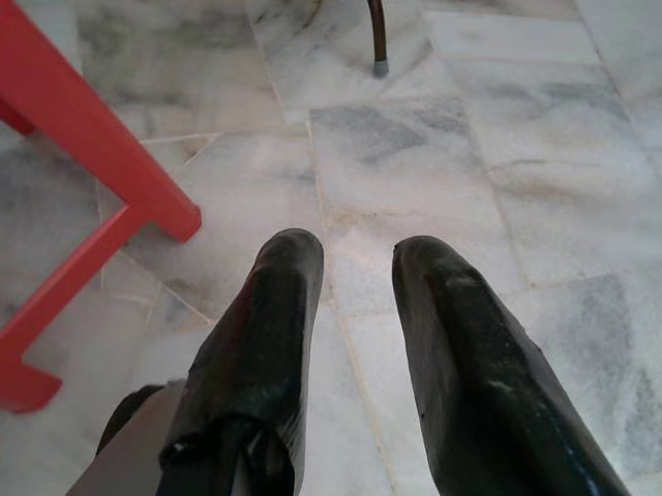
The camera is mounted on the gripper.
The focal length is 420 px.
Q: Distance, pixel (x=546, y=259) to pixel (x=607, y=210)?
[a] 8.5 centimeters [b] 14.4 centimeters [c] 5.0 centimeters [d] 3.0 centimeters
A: b
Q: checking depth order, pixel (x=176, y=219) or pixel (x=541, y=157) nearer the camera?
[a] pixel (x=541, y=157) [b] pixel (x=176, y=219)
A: b
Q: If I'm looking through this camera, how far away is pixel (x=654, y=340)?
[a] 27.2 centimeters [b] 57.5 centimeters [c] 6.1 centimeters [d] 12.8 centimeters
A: b
